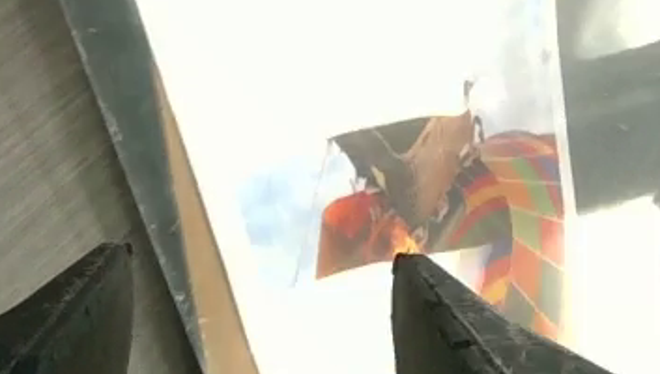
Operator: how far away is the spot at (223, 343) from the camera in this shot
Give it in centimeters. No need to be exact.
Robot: Estimated at 32 centimeters.
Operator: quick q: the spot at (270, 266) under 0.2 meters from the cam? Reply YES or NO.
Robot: NO
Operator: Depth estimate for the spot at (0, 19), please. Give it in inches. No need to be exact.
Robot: Maybe 11 inches.
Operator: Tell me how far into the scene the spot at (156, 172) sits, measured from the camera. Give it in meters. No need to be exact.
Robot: Looks like 0.29 meters.
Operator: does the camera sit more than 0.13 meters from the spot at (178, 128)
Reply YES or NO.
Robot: YES
